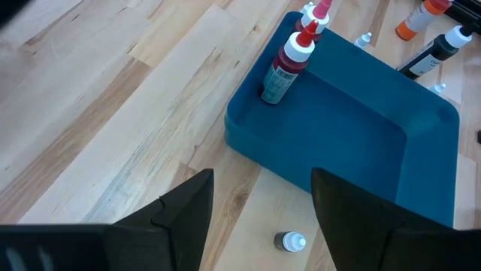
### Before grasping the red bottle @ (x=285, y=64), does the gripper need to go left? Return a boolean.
false

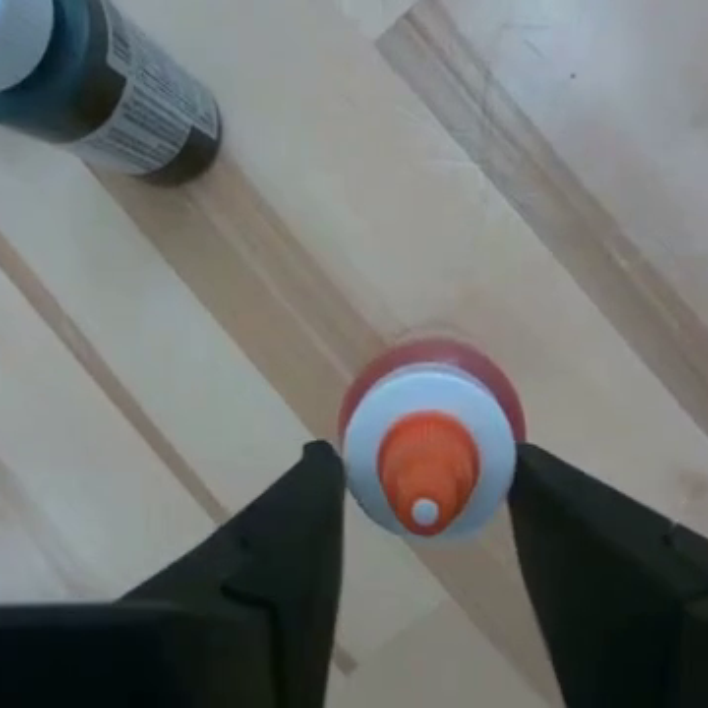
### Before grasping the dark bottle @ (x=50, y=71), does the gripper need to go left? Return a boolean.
true

